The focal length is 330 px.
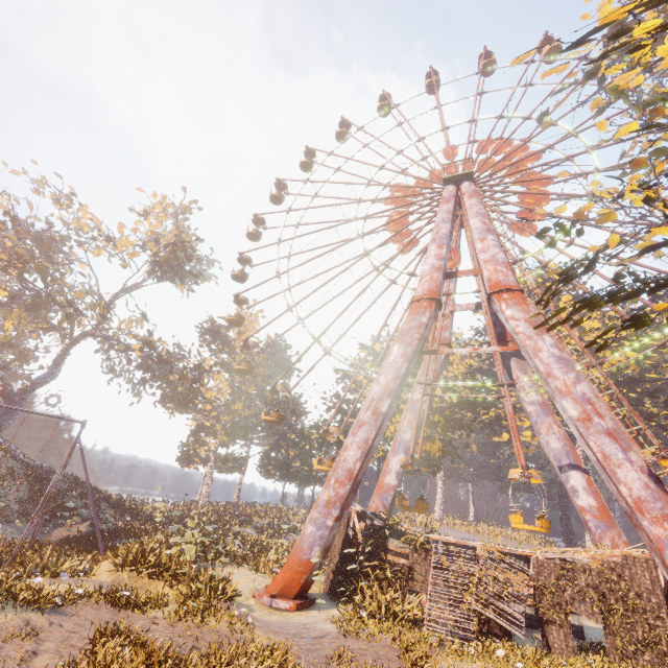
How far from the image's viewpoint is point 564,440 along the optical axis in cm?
1919

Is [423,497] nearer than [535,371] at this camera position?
No

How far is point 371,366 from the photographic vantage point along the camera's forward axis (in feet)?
109

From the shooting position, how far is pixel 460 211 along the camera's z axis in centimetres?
2791

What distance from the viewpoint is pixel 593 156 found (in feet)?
75.6

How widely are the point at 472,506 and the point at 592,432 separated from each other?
6801 centimetres

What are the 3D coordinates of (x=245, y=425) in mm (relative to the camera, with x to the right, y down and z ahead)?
(-13806, 14296, 52281)

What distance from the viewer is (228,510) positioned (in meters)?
46.8

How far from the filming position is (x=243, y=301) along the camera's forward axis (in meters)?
31.8

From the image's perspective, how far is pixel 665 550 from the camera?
10.7m

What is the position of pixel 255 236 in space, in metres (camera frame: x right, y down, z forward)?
(-8.51, -10.54, 36.06)

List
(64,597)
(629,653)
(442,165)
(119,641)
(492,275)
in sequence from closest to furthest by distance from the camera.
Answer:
(119,641), (64,597), (629,653), (492,275), (442,165)

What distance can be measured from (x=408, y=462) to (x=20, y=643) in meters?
15.3

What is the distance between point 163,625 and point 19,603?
3743 millimetres

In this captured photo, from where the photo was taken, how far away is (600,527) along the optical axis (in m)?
17.1

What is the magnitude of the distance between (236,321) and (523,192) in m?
25.1

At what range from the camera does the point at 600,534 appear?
1702 centimetres

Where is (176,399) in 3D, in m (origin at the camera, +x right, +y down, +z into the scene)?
(-23.18, 9.63, 49.28)

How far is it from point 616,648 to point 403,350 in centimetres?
1354

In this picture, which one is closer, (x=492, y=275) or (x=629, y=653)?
(x=629, y=653)

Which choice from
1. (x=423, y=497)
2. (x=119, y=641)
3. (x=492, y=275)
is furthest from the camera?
(x=492, y=275)

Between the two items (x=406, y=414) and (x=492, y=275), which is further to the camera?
(x=406, y=414)

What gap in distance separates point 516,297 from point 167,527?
3266cm
